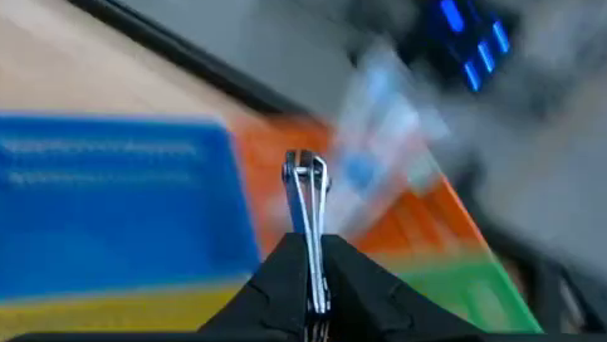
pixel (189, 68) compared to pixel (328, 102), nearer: pixel (189, 68)
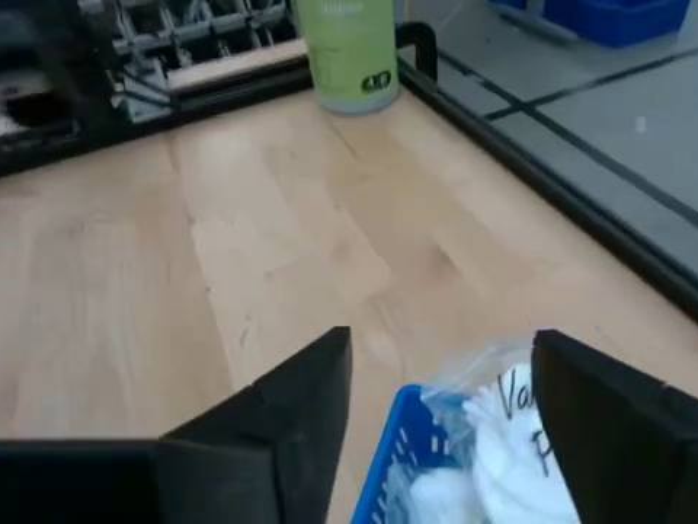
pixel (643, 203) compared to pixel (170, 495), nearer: pixel (170, 495)
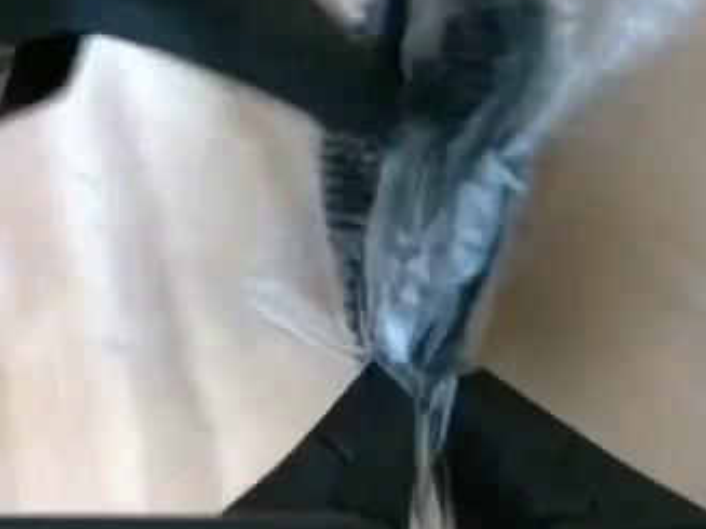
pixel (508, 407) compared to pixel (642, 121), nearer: pixel (508, 407)
